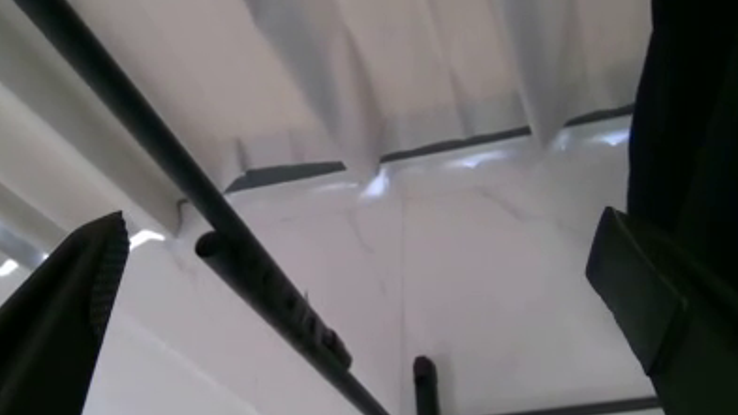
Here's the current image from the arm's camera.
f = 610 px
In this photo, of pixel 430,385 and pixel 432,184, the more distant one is pixel 432,184.
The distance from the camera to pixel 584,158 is 1.31 m.
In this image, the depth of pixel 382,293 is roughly 1.27 m.
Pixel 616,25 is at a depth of 1.20 m.
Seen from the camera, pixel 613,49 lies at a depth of 1.23 m.
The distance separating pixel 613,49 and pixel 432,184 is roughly 0.44 m.
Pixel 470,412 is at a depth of 1.08 m.
